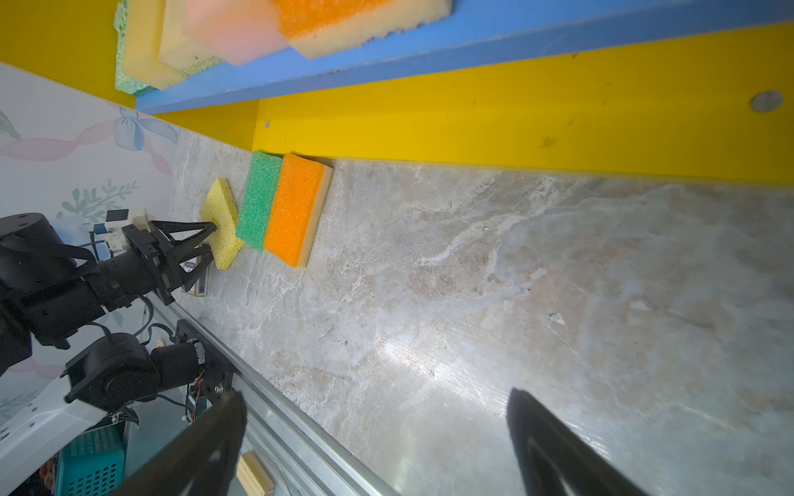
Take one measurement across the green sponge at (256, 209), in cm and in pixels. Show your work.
Actual span: about 11.5 cm
Edges: (249, 244), (268, 155)
Span in pixels = sqrt((268 - 249)^2 + (244 - 155)^2) = 91 px
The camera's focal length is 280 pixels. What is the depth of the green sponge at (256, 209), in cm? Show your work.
Distance from the camera = focal length * actual span / span in pixels = 280 * 11.5 / 91 = 35.4 cm
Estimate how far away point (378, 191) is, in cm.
28.0
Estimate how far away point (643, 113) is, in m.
0.158
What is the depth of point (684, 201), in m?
0.155
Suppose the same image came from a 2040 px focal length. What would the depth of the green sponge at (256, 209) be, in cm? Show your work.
Distance from the camera = focal length * actual span / span in pixels = 2040 * 11.5 / 91 = 257.8 cm
